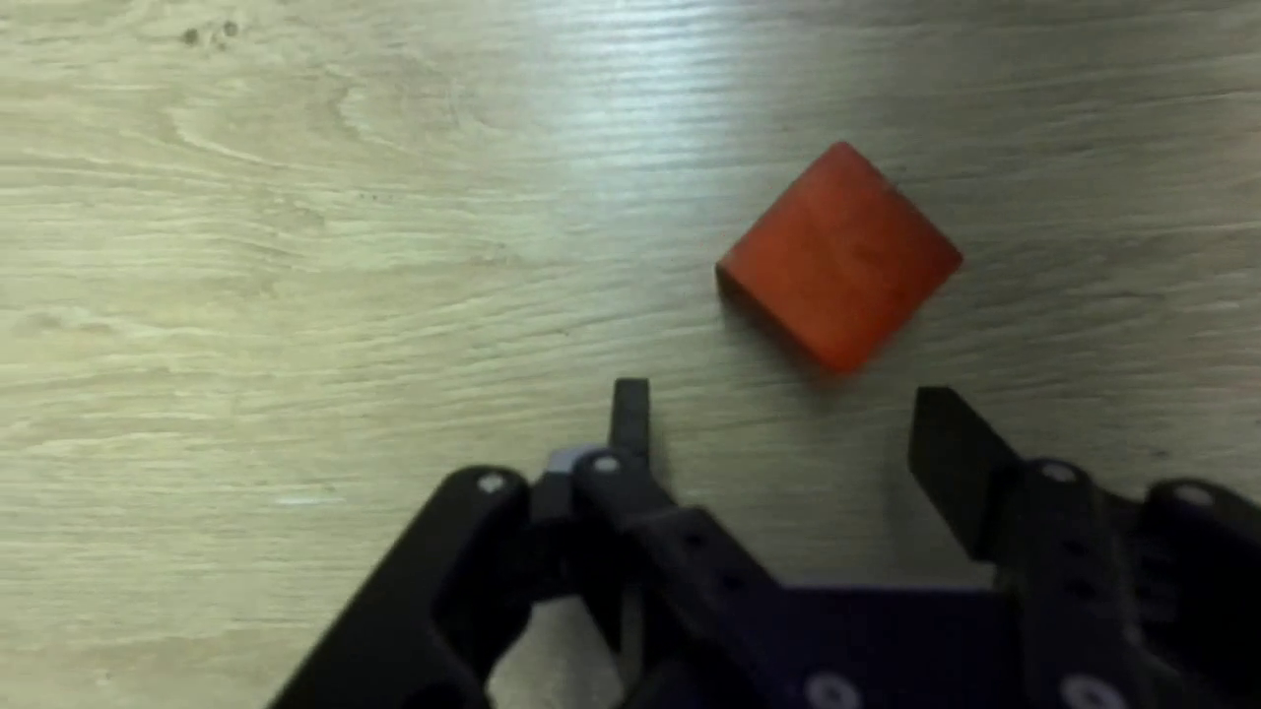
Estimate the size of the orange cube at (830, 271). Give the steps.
Actual size ≈ 3.9 cm
Edge pixels: (777, 327), (902, 197)
Apparent size = sqrt((902 - 777)^2 + (327 - 197)^2) = 180 px
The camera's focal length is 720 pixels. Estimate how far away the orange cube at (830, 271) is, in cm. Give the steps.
Distance from the camera = focal length * actual size / apparent size = 720 * 3.9 / 180 = 15.6 cm
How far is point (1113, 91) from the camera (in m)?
0.191
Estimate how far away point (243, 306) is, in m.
0.211
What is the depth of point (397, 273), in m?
0.208
